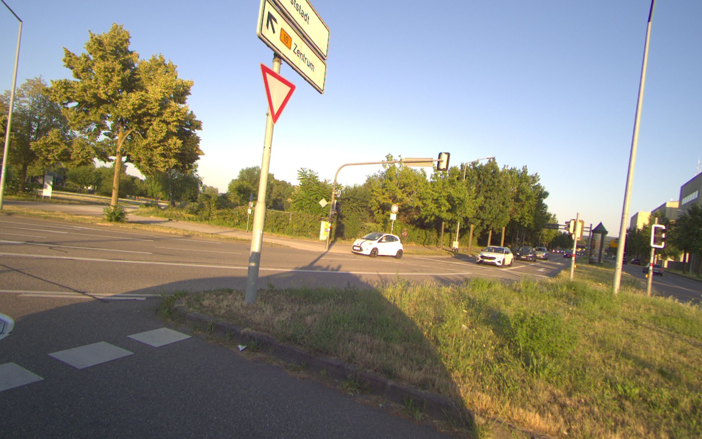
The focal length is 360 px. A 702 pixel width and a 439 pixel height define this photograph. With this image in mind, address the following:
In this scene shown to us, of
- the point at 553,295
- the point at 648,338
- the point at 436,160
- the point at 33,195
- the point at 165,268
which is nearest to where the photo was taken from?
the point at 648,338

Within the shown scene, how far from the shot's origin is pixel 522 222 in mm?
60783

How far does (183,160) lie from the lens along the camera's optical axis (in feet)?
74.6

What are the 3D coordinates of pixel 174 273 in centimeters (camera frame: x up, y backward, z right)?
(-95, -813, -401)

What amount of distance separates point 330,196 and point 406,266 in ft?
53.6

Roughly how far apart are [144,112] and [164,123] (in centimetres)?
117

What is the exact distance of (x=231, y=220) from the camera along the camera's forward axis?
31967 mm

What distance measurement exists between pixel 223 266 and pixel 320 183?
2410 centimetres

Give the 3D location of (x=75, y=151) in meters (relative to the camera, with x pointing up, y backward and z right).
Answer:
(4.06, -19.60, -15.05)

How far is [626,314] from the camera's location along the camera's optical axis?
8900 mm

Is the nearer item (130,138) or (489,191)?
(130,138)

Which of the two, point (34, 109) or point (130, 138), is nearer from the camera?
point (130, 138)

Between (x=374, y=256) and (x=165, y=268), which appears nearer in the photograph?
(x=165, y=268)

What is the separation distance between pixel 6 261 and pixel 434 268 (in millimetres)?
15998

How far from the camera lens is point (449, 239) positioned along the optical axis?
5256 cm

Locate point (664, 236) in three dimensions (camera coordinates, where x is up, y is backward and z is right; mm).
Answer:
(-303, -16085, 13913)

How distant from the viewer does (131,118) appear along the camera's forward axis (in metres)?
18.4

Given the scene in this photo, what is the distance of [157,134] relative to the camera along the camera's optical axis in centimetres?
1891

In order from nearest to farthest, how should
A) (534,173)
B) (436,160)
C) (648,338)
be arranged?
(648,338), (436,160), (534,173)

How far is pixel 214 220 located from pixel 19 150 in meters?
14.7

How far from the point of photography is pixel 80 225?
17946 mm

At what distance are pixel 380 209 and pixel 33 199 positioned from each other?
28913 millimetres

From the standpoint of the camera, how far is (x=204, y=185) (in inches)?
2029
